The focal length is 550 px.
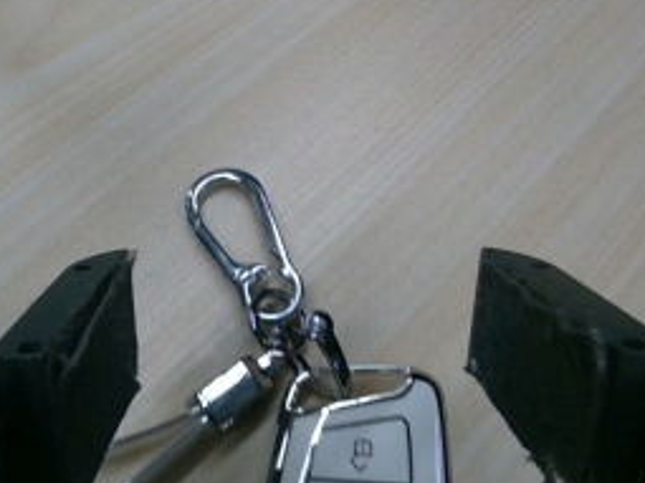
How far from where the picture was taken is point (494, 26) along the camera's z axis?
184 millimetres

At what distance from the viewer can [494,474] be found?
133 millimetres

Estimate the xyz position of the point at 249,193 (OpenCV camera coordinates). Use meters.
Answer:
(-0.021, -0.013, 0.151)

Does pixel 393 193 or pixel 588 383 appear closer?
pixel 588 383

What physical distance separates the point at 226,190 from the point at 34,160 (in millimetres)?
55

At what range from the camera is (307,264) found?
14.6 cm

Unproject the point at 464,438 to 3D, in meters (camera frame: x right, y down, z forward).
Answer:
(0.033, 0.047, 0.135)

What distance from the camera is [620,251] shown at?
0.16m

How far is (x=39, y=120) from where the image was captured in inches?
5.98

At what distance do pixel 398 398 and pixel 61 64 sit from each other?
13.5 cm

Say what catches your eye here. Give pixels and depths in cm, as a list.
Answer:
- car key fob [357,474]: 11.4 cm

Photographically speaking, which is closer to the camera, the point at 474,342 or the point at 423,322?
the point at 474,342

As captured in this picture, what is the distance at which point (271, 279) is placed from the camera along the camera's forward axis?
142 mm

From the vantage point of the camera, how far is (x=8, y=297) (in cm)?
13.2

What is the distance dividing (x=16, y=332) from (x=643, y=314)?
15.0 cm

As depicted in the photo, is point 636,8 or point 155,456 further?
point 636,8

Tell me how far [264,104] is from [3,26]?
3.42 inches

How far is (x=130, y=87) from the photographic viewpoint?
0.523ft
